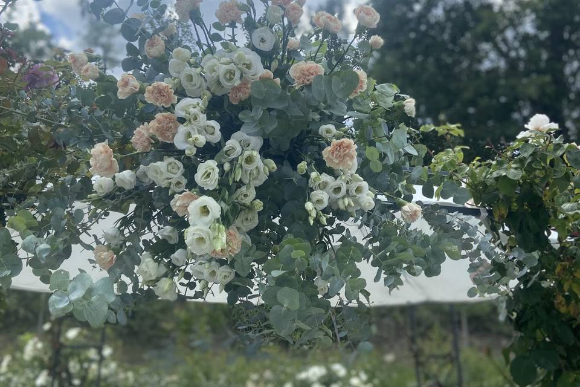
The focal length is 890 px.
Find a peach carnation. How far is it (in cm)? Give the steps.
Position in the image: (341, 155)
Endpoints: (327, 146), (357, 166)
Apparent span = √((357 - 327)² + (166 - 146)²) = 36 px
Physical span ≈ 7.0 cm
Depth = focal length × physical span / apparent span = 890 × 7.0 / 36 = 173.1 cm
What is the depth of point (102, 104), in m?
1.815
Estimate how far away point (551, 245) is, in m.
2.156
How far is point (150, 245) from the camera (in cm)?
181.0
